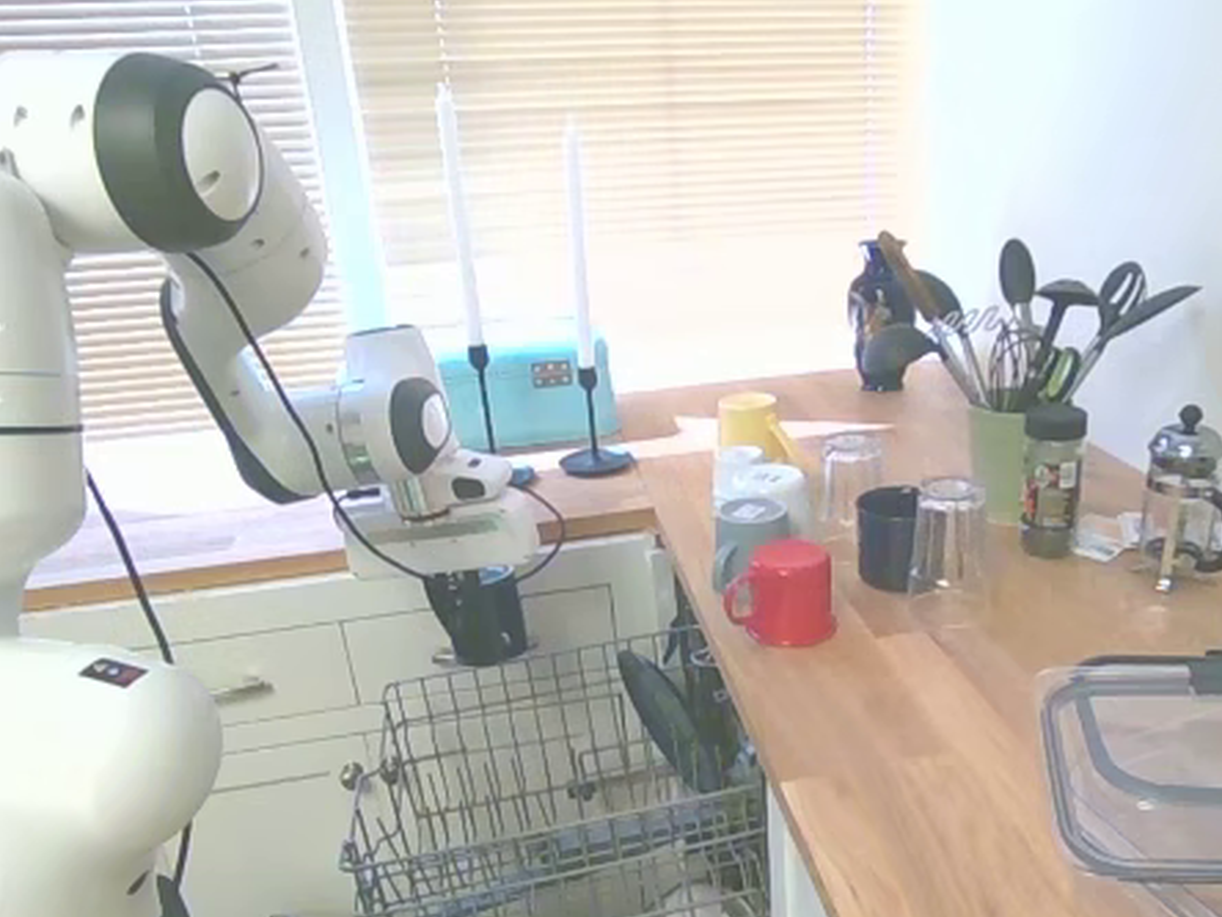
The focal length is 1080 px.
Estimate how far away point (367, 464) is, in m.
0.951
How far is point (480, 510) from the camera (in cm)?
107.9
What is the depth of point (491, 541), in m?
1.096
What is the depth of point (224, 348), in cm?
82.0
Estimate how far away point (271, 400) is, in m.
0.948
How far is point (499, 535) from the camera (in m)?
1.092
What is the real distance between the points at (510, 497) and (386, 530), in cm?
13.7
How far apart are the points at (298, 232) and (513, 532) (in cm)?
40.2
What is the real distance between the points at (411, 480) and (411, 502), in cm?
2.3
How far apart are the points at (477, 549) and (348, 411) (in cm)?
21.6
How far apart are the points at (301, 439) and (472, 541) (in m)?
0.213
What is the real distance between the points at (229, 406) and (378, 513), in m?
0.233
